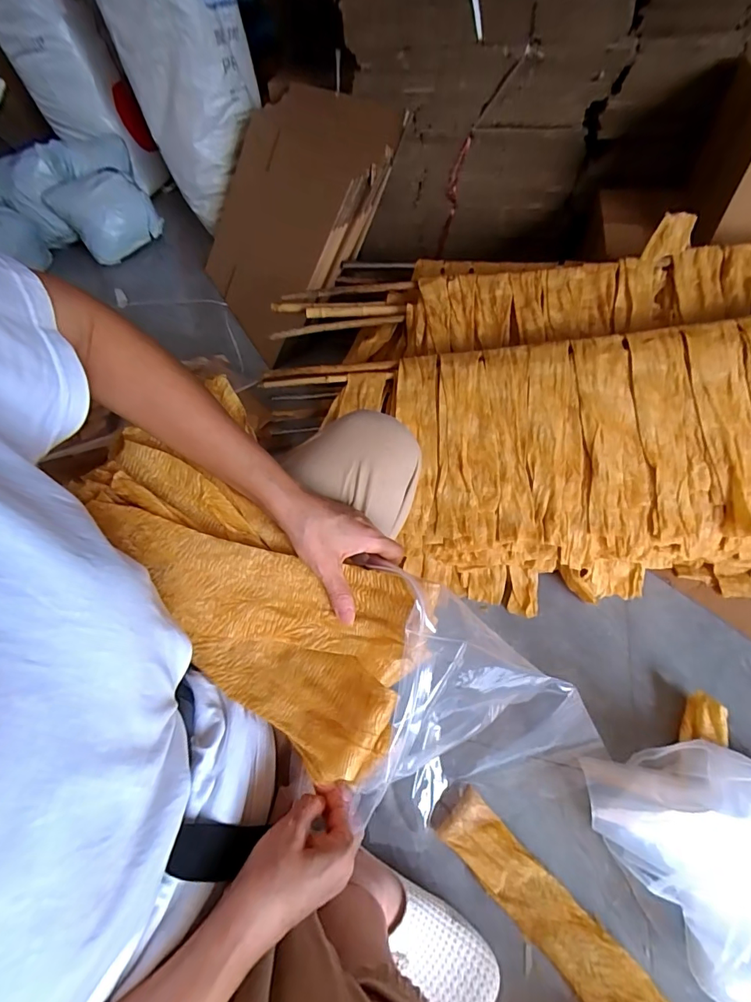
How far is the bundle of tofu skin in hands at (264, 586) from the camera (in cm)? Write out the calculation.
Opposite edges: (97, 469), (386, 753)
Actual span ≈ 35.9 cm
Span in pixels = √((386 − 97)² + (753 − 469)²) = 405 px
Focal length ≈ 450 px
Distance = focal length × actual span / span in pixels = 450 × 35.9 / 405 = 39.9 cm
